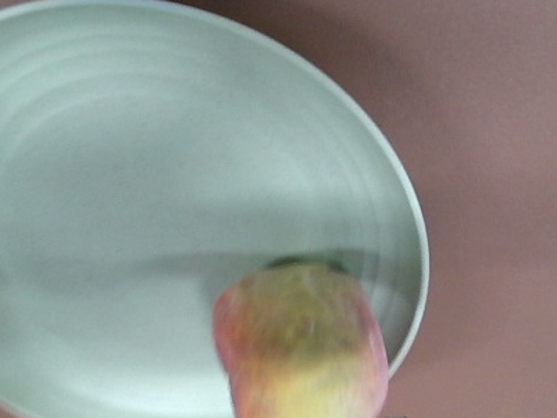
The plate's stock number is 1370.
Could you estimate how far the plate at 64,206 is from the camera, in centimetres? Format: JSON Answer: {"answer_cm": 22.3}
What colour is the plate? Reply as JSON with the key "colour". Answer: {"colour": "pale green"}
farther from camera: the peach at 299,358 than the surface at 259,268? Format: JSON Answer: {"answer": false}
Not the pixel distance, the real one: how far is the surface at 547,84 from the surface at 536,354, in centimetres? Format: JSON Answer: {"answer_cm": 13.6}
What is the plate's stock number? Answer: The plate's stock number is 1370.
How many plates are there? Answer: Just one.
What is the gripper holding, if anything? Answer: No gripper fingers are in view, so it can't be seen whether it is holding anything.
